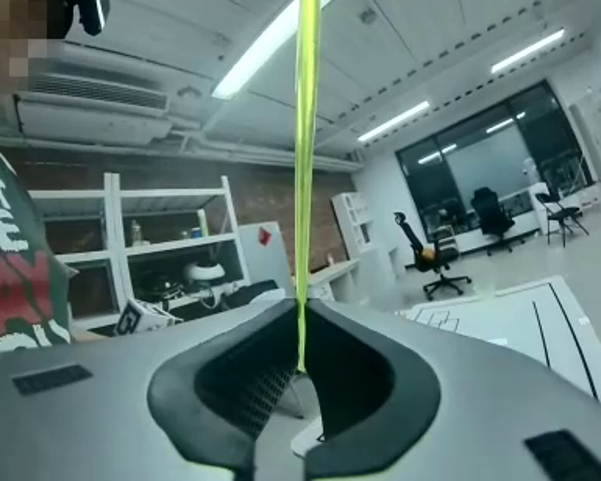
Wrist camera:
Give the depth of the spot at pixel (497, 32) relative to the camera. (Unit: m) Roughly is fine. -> 1.67 m
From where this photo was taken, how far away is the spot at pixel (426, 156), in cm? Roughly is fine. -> 461 cm
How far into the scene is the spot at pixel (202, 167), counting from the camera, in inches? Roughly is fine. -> 109 in
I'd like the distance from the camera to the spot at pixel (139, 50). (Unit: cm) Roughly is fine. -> 128 cm
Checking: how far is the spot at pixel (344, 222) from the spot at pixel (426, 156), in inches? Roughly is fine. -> 96 in
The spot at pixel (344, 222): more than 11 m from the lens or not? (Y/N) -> N
